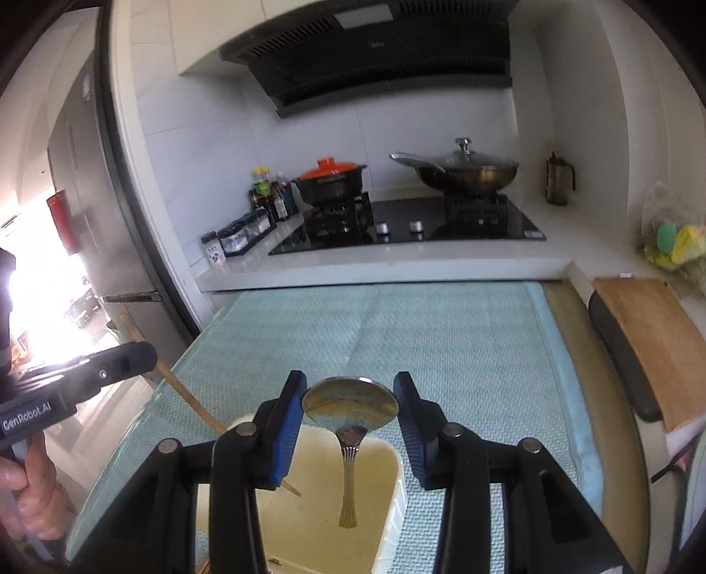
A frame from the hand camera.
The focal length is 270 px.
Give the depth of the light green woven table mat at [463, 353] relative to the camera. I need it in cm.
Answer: 39.2 centimetres.
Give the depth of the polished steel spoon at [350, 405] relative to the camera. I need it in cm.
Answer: 10.4 centimetres.
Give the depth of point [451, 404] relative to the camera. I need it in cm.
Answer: 32.7 centimetres.
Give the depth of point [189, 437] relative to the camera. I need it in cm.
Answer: 35.1 centimetres.
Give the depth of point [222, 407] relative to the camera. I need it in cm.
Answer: 40.0 centimetres.
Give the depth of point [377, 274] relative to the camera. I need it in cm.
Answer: 58.7 centimetres.
